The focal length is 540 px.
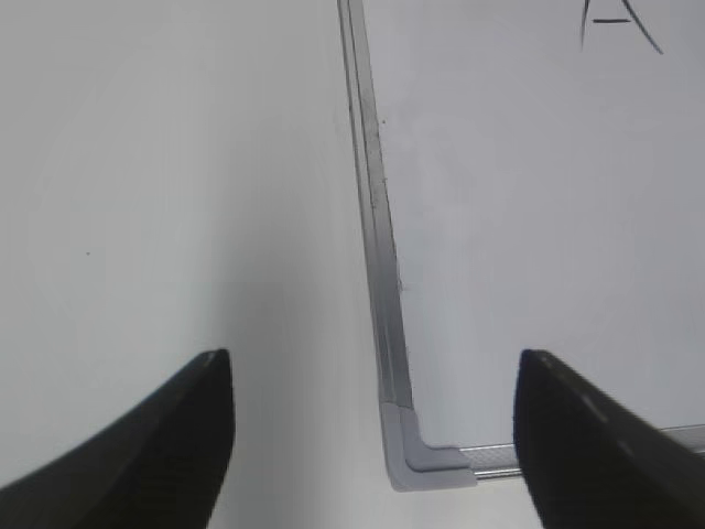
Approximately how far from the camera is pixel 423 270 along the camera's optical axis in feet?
1.161

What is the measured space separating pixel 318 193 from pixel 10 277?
0.714 ft

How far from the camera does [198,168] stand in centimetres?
39.4

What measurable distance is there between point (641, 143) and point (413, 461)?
0.260 meters

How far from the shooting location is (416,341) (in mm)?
339

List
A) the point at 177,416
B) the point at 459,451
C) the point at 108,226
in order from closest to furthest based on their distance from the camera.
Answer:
the point at 177,416 < the point at 459,451 < the point at 108,226

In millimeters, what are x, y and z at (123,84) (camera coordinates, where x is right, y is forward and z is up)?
(-177, 423, 126)

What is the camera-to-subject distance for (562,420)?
95 millimetres

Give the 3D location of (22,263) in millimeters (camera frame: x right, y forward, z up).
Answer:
(-227, 376, -12)

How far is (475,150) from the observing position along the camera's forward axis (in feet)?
1.249

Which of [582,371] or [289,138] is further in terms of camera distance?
[289,138]

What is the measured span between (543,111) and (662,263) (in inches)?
5.10

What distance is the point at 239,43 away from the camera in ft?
1.410

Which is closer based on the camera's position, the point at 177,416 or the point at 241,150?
the point at 177,416

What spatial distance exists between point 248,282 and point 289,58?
18.1 cm

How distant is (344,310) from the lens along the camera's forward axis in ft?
1.150

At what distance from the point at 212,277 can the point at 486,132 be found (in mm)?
216

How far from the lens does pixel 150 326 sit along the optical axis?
1.166ft

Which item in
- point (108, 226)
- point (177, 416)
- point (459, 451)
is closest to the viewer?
point (177, 416)

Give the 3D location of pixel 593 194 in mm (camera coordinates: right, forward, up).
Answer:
(160, 364, 35)

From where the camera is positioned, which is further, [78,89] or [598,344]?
[78,89]

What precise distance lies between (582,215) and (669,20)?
17.7 centimetres

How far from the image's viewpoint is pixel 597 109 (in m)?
0.385
